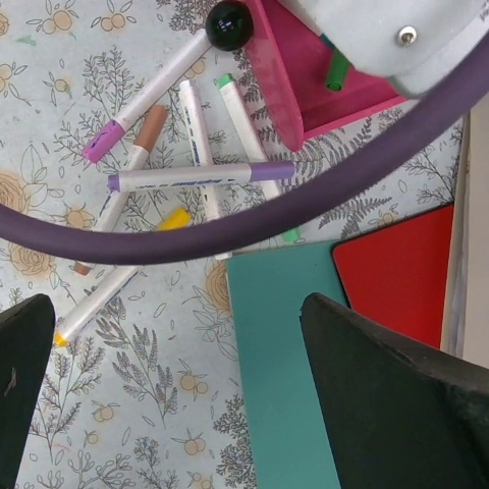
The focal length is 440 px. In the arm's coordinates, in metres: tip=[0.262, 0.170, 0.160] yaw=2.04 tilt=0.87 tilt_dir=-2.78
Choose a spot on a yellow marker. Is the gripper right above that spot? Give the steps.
Yellow marker: pixel (113, 282)
Where the gripper would land: (151, 272)
Error right in the image ≈ -0.026 m
Error up in the image ≈ -0.006 m
Image right, in the arm's axes = (cos(yaw), sin(yaw)) = (cos(2.04), sin(2.04)) = (-0.452, 0.892)
Image up, in the arm's axes = (-sin(yaw), cos(yaw)) = (-0.892, -0.452)
Move = error right · image right + error up · image up = -0.026 · (-0.452, 0.892) + (-0.006) · (-0.892, -0.452) = (0.017, -0.020) m
Target = tip + move = (0.262, 0.170) + (0.017, -0.020) = (0.279, 0.150) m
Distance to move = √(0.017² + (-0.020)²) = 0.026 m
Lined up (within 0.02 m)? 0.026 ≥ 0.02, so no
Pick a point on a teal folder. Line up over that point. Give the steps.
Teal folder: pixel (275, 275)
Where the gripper would land: (151, 272)
Error right in the image ≈ 0.088 m
Error up in the image ≈ -0.003 m
Image right, in the arm's axes = (cos(yaw), sin(yaw)) = (cos(2.04), sin(2.04)) = (-0.452, 0.892)
Image up, in the arm's axes = (-sin(yaw), cos(yaw)) = (-0.892, -0.452)
Move = error right · image right + error up · image up = 0.088 · (-0.452, 0.892) + (-0.003) · (-0.892, -0.452) = (-0.037, 0.080) m
Target = tip + move = (0.262, 0.170) + (-0.037, 0.080) = (0.225, 0.250) m
Distance to move = √((-0.037)² + 0.080²) = 0.088 m
Lined up already (within 0.02 m)? 0.088 ≥ 0.02, so no
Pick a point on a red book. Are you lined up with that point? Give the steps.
Red book: pixel (392, 260)
Where the gripper would land: (151, 272)
Error right in the image ≈ 0.174 m
Error up in the image ≈ 0.007 m
Image right, in the arm's axes = (cos(yaw), sin(yaw)) = (cos(2.04), sin(2.04)) = (-0.452, 0.892)
Image up, in the arm's axes = (-sin(yaw), cos(yaw)) = (-0.892, -0.452)
Move = error right · image right + error up · image up = 0.174 · (-0.452, 0.892) + 0.007 · (-0.892, -0.452) = (-0.085, 0.152) m
Target = tip + move = (0.262, 0.170) + (-0.085, 0.152) = (0.177, 0.322) m
Distance to move = √((-0.085)² + 0.152²) = 0.174 m
Lined up (within 0.02 m)? 0.174 ≥ 0.02, so no
